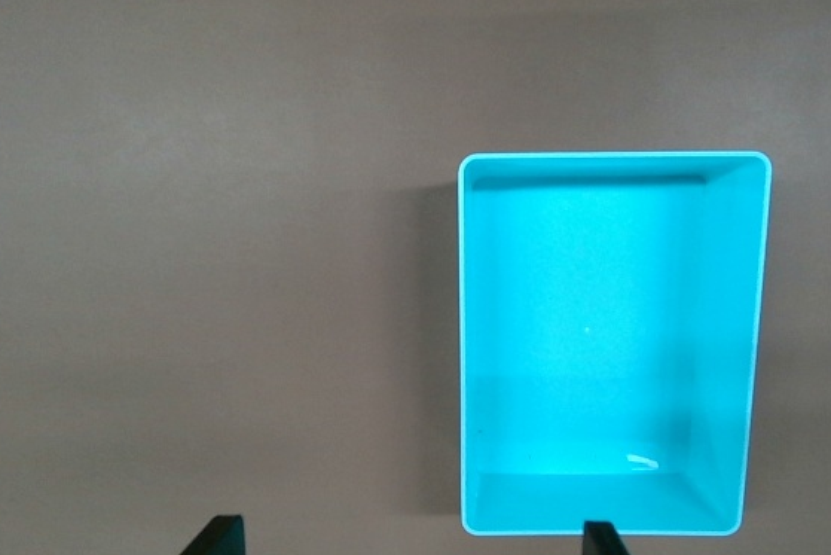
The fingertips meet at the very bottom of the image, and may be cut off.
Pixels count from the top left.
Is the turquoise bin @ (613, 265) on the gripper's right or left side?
Right.
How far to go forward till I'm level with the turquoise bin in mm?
Approximately 390 mm.
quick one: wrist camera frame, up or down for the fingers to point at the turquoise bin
Up.
